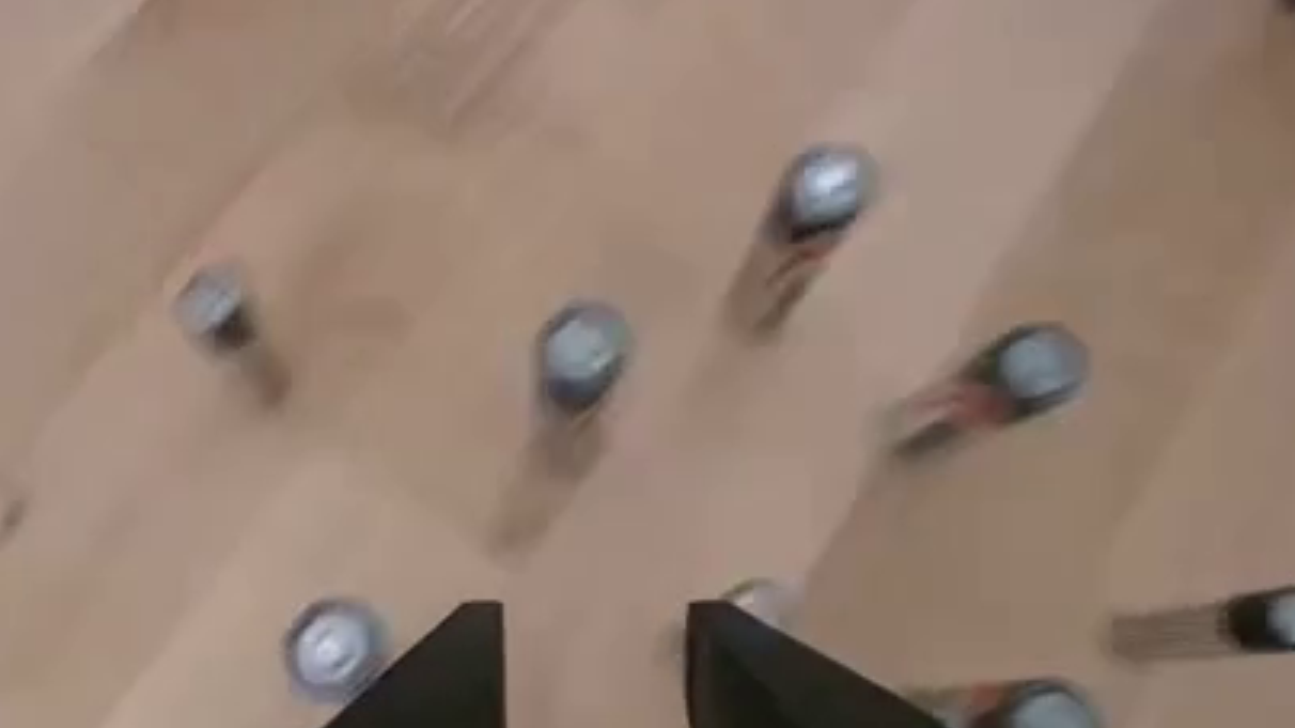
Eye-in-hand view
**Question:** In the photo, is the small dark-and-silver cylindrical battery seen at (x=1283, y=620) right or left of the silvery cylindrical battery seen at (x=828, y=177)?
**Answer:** right

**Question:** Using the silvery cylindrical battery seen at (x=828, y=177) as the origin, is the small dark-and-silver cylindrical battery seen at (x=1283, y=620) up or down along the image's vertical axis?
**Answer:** down

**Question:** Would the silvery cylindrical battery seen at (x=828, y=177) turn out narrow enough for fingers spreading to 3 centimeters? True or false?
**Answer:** true

